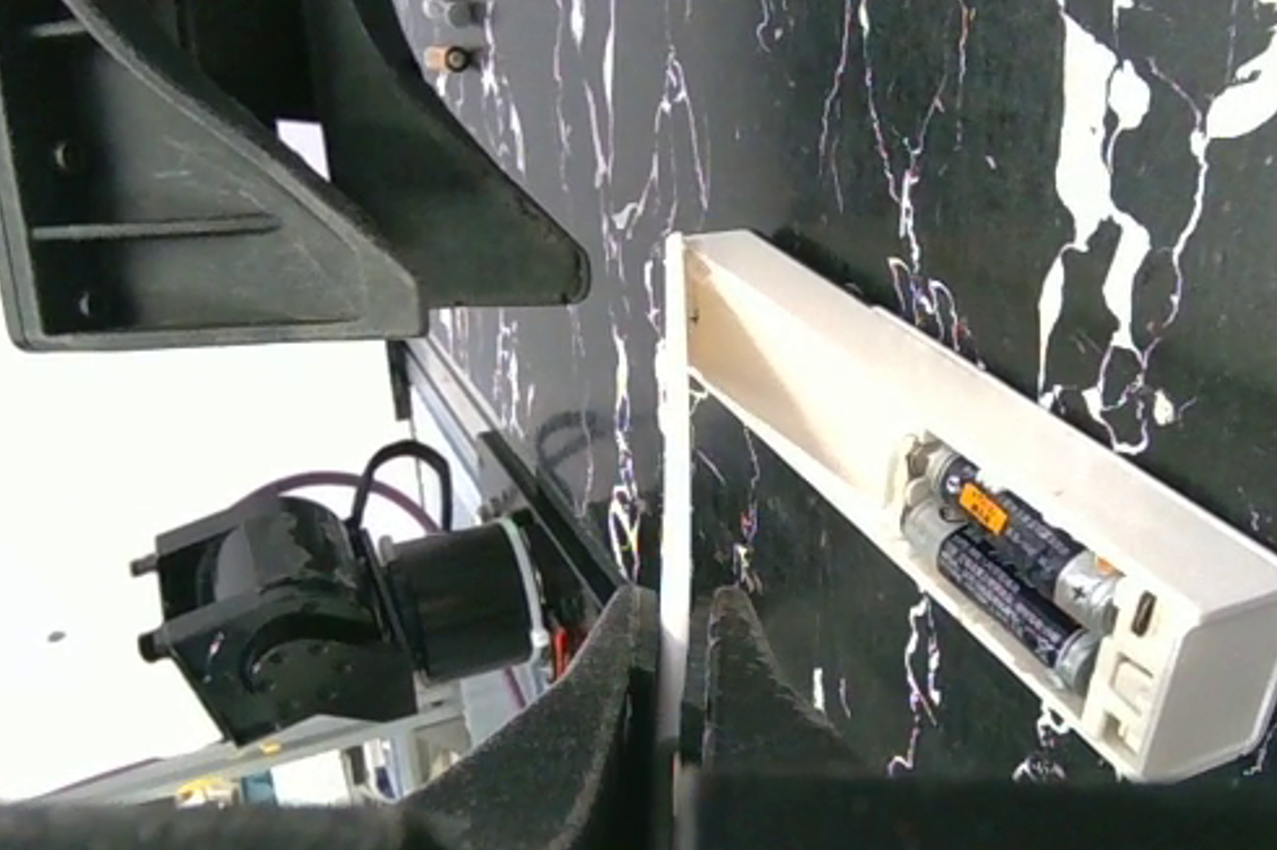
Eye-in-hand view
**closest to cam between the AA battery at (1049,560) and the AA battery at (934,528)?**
AA battery at (1049,560)

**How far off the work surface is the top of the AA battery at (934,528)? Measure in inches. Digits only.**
0.9

